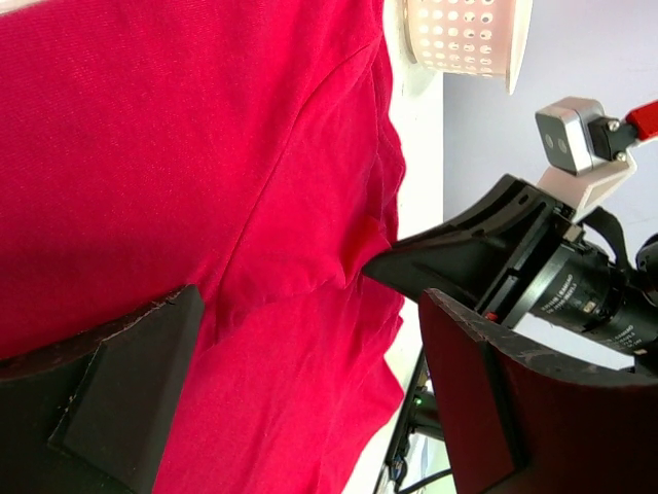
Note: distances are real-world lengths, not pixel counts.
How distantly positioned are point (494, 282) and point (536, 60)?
0.387 m

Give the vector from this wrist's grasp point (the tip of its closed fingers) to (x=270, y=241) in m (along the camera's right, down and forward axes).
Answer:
(-0.018, -0.021, 0.037)

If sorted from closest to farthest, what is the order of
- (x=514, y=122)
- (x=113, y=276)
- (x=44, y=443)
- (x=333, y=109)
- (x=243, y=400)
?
(x=44, y=443), (x=113, y=276), (x=243, y=400), (x=333, y=109), (x=514, y=122)

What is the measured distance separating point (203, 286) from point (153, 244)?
29 millimetres

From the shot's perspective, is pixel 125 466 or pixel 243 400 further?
pixel 243 400

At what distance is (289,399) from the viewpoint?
0.237 metres

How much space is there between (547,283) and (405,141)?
19.1cm

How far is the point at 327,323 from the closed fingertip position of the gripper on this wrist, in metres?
0.123

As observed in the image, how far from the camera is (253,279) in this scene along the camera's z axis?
0.175m

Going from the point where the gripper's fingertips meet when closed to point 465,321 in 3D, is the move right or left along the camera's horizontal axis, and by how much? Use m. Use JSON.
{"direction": "right", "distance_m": 0.043}

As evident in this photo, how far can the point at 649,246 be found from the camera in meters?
0.254

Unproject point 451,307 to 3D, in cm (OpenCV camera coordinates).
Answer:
(3.9, 1.7, 12.0)

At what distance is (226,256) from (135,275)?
42 millimetres

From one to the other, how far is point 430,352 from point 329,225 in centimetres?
12.1

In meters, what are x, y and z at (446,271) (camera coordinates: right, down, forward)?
(0.084, 0.014, 0.269)

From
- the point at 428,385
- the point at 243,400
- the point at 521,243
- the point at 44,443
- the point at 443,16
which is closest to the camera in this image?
the point at 44,443

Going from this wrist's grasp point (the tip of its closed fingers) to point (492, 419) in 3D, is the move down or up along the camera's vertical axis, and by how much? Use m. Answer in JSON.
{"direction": "down", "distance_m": 0.019}

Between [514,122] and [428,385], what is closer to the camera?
[514,122]

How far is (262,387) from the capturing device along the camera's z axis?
206mm

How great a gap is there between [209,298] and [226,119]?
0.069m

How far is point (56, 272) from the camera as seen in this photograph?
10.4cm

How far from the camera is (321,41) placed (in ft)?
0.652

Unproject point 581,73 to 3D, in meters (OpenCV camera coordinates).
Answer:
(0.318, -0.217, 0.488)

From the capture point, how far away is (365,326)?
341mm

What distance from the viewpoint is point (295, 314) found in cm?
22.5

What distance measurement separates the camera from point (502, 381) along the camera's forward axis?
0.264 feet

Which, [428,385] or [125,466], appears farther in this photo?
[428,385]
